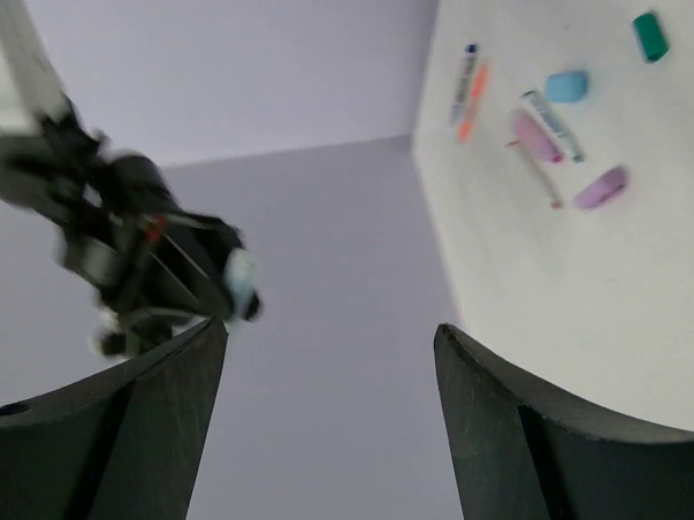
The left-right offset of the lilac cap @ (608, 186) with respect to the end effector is 20.2cm to the right.
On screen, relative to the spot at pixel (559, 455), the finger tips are higher.
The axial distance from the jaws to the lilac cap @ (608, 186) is 19.2cm.
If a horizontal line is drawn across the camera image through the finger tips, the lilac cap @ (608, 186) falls above it.
